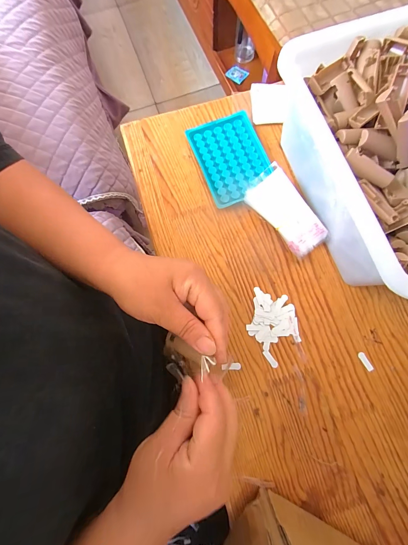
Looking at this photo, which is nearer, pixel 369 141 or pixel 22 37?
pixel 369 141

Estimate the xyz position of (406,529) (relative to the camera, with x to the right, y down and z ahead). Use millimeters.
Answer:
(208, 264, 262)

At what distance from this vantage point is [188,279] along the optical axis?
20.8 cm

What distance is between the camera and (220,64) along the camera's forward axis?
0.889 meters

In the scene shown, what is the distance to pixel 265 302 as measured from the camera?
12.51 inches

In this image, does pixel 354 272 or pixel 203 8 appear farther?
pixel 203 8

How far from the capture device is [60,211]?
0.249 meters

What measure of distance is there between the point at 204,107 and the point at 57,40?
514 mm

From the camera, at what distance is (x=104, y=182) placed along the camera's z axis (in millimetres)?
555

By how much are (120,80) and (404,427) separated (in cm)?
135.1

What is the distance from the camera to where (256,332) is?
31.1 centimetres

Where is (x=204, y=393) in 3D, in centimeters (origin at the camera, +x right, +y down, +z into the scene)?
(0.0, 9.5, 20.1)

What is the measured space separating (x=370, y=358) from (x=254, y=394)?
0.144 metres

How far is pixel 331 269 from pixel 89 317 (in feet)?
0.948

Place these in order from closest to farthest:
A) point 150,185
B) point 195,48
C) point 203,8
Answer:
point 150,185, point 203,8, point 195,48

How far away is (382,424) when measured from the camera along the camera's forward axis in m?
0.288

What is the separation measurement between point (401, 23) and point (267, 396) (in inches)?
16.94

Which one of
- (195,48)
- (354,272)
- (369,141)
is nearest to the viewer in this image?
(369,141)

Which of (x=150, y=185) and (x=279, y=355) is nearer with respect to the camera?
(x=279, y=355)

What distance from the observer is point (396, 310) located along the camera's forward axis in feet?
1.049

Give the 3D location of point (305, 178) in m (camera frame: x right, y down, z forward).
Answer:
(0.134, -0.123, 0.336)

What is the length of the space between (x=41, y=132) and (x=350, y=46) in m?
0.535

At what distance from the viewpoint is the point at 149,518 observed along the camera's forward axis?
0.174 meters
